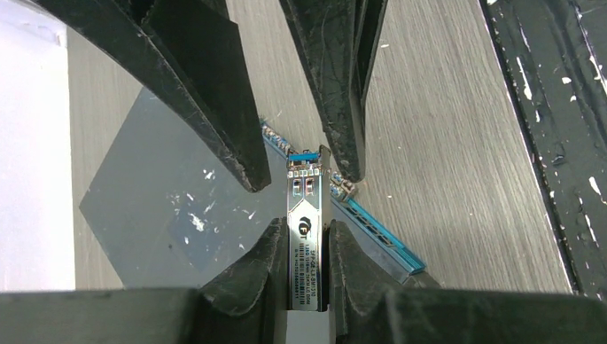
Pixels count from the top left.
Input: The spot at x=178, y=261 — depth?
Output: around 18.3 inches
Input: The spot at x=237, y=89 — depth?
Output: around 5.3 inches
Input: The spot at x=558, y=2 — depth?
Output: around 12.5 inches
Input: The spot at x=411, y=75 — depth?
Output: around 15.1 inches
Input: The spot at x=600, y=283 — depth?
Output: around 11.0 inches
